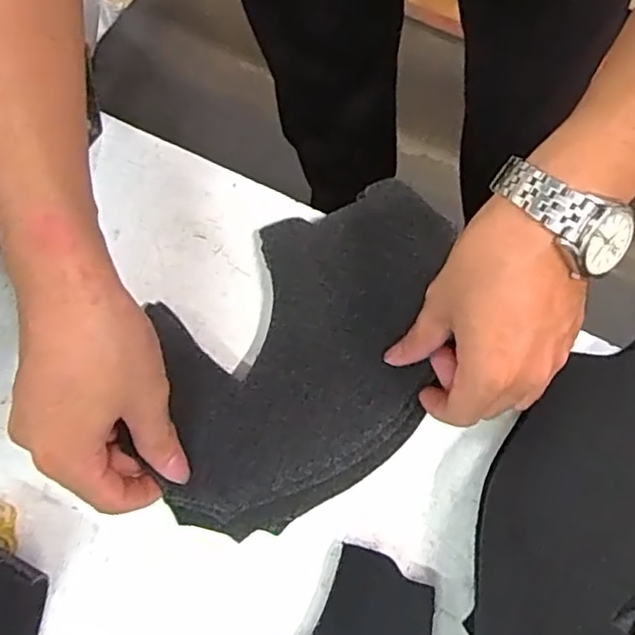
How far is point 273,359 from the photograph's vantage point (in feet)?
1.296

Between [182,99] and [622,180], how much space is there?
3.398 ft

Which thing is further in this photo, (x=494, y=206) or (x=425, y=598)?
(x=425, y=598)

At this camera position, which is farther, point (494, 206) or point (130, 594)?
point (130, 594)

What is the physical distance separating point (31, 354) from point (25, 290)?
30mm

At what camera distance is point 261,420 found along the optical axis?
1.249ft

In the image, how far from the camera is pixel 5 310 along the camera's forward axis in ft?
1.370

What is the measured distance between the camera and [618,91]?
0.286 meters

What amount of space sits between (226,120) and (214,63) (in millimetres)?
118

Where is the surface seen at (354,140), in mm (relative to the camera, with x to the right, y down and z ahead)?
(45, -213, 748)

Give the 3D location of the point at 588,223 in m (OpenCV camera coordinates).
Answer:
(0.131, -0.045, 0.296)

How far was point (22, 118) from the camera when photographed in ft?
0.906

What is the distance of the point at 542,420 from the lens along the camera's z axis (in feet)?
1.176

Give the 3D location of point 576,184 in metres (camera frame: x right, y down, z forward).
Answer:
(0.123, -0.063, 0.293)

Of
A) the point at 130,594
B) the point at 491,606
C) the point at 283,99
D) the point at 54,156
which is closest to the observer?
the point at 54,156

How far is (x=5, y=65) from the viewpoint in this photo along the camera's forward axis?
271 millimetres

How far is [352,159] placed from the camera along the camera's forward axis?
2.480 feet

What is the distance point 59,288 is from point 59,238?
23 mm

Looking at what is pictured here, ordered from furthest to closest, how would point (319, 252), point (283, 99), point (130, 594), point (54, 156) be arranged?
point (283, 99) → point (319, 252) → point (130, 594) → point (54, 156)

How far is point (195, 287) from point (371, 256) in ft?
0.405

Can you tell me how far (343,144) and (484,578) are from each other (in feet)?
1.798

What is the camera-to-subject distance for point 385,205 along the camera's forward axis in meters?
0.438

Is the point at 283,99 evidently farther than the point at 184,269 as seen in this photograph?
Yes
